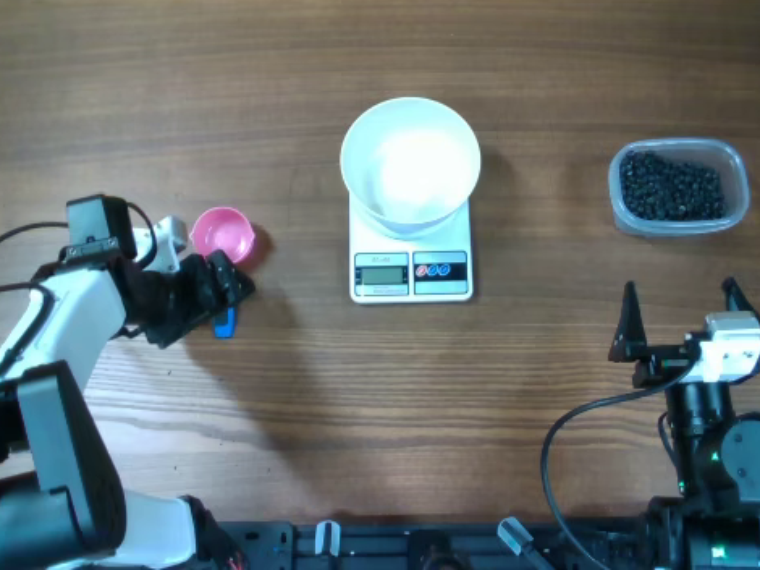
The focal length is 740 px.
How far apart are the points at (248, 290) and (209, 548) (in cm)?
29.3
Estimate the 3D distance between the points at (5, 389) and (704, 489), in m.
0.557
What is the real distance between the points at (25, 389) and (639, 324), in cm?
52.2
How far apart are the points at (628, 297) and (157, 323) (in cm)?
48.3
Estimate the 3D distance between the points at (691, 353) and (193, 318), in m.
0.508
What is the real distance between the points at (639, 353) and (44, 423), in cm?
50.6
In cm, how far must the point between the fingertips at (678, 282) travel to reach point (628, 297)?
5.7
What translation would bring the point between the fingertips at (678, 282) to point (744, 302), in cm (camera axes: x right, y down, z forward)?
5.2, 1.8, -3.0
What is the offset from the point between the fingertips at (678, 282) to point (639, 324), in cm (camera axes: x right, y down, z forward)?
-5.3, 4.0, -4.1
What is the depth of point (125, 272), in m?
0.657
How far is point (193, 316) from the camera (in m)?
0.804
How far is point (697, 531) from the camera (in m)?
0.636
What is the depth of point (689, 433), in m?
0.670
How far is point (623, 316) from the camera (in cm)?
74.0
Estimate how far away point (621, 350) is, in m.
0.694
